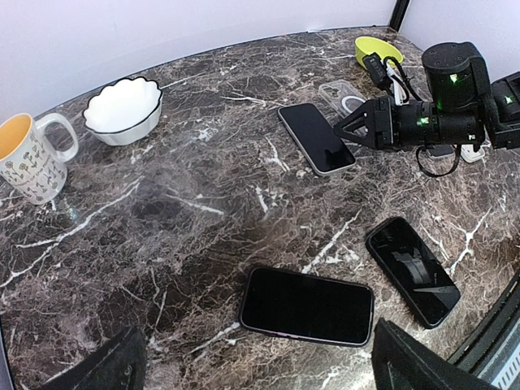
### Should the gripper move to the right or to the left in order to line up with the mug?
left

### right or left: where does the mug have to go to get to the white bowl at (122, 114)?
right

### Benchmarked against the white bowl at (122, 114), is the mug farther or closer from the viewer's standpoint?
closer

